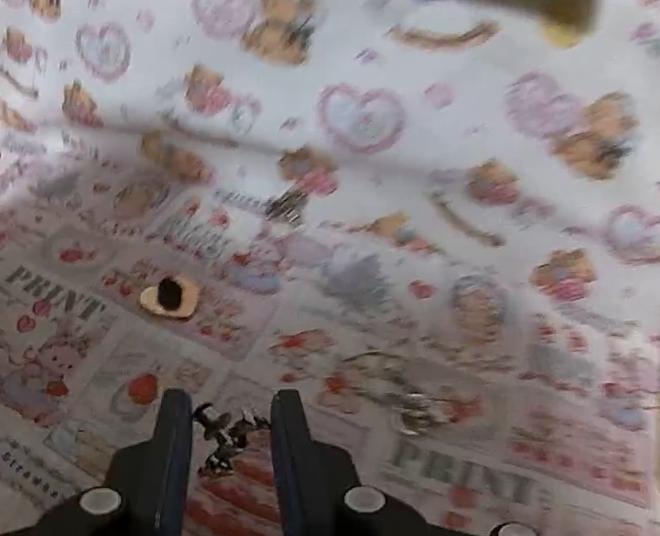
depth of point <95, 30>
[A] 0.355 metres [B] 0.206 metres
[B]
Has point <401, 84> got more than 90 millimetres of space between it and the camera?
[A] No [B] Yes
[B]
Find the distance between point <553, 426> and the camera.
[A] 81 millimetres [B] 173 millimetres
[B]
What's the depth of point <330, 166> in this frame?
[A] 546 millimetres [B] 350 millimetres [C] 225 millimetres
[C]
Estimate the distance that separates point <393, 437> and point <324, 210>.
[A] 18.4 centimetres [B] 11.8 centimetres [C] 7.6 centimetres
[B]
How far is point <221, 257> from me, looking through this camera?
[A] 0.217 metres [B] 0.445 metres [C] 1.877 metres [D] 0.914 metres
[A]
